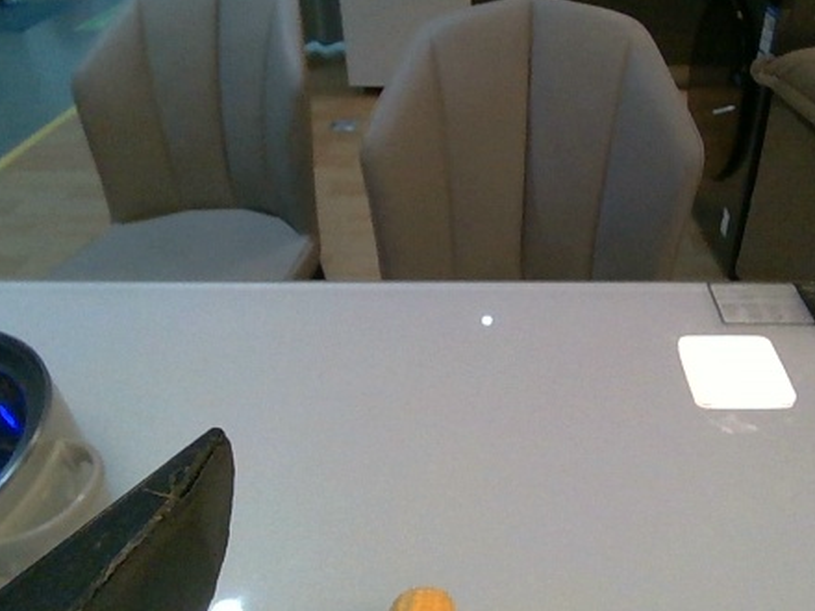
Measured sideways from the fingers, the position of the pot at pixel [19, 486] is 243mm left.
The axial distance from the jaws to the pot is 200mm.
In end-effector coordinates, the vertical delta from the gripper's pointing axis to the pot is 204mm down.
